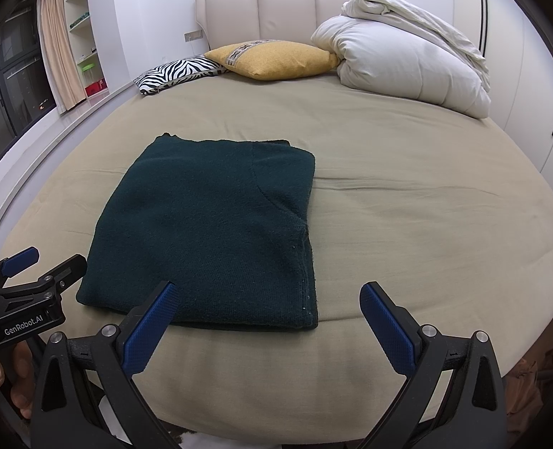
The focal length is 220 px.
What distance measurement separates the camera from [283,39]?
1.286 metres

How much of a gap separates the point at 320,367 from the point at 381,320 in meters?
0.094

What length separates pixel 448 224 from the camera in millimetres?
228

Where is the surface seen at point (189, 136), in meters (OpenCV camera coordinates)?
(-0.164, -0.167, 0.374)

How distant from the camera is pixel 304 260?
0.651 ft

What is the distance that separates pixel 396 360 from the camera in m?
0.068

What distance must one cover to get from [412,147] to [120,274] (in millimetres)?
487

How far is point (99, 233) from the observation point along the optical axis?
0.730 feet

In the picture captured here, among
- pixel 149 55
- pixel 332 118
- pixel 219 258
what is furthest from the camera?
pixel 149 55

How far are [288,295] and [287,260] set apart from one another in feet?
0.110

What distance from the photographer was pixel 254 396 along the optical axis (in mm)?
134

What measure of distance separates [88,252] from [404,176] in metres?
0.461

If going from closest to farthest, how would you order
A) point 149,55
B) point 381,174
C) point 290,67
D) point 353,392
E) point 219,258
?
point 353,392
point 219,258
point 381,174
point 290,67
point 149,55

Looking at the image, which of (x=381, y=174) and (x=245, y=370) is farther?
(x=381, y=174)

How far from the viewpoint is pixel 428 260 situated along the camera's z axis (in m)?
0.202

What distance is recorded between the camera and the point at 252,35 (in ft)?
4.209

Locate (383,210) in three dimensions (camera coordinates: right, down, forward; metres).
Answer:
(0.130, -0.017, 0.248)

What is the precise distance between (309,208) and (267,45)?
71.6 centimetres

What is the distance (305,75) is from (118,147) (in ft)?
2.035

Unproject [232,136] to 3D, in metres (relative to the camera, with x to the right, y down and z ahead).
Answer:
(-0.075, -0.154, 0.362)

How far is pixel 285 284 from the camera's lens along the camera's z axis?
0.183 metres

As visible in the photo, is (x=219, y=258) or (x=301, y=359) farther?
(x=219, y=258)
